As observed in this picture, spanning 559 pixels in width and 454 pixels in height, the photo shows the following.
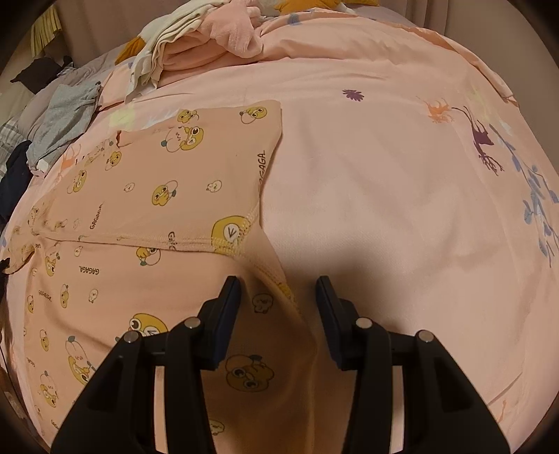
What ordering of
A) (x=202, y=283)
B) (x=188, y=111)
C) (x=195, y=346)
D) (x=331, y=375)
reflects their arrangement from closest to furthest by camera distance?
(x=195, y=346) → (x=331, y=375) → (x=202, y=283) → (x=188, y=111)

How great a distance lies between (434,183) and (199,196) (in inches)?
7.32

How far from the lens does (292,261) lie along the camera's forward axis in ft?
0.390

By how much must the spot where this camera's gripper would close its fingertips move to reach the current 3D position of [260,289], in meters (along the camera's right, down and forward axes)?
(-0.012, -0.003, -0.016)

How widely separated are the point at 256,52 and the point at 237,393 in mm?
396

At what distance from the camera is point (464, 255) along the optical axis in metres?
0.108

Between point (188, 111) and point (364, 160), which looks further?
point (188, 111)

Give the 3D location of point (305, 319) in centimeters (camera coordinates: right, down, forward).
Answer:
(1.3, 4.7, 10.4)

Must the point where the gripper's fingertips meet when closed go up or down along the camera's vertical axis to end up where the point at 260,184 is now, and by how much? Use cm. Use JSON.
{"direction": "up", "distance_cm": 6.7}

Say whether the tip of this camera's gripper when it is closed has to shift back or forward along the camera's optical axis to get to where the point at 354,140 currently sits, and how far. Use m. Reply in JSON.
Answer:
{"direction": "forward", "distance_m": 0.036}

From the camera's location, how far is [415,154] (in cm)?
15.5

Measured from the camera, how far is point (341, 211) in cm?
13.4

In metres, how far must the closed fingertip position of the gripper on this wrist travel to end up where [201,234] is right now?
0.062

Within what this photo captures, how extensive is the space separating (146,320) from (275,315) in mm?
83

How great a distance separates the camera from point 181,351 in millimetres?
60

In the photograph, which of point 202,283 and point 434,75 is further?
point 434,75

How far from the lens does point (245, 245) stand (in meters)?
0.124

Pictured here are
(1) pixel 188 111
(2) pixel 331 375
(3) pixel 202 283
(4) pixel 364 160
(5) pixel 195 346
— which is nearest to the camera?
(5) pixel 195 346

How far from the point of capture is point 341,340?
7.1 centimetres

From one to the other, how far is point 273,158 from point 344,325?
0.425ft

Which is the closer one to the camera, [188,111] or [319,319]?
[319,319]

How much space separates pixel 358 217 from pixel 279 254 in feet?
0.183

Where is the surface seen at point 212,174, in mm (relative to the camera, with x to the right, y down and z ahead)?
(-53, -42, 159)

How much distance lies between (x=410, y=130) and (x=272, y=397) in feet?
0.804

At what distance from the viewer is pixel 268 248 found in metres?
0.122

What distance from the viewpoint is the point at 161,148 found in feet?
0.615

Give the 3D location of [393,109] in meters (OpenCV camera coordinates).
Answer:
(0.126, -0.132, 0.189)
